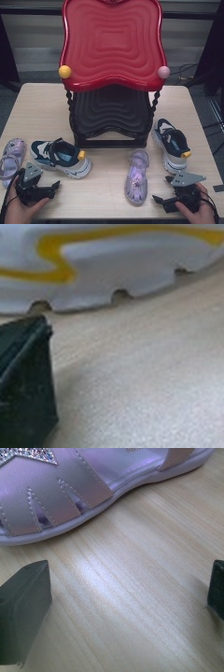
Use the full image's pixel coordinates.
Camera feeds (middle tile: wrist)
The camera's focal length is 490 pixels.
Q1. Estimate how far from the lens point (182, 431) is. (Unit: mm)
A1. 101 mm

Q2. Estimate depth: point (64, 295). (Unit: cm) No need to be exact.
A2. 11 cm

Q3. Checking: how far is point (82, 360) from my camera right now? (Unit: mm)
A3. 111 mm

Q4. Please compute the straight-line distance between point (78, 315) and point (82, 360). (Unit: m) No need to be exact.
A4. 0.01 m

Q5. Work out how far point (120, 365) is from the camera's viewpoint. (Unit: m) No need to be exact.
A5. 0.11 m

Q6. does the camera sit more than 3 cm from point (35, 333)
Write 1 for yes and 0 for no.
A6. 1

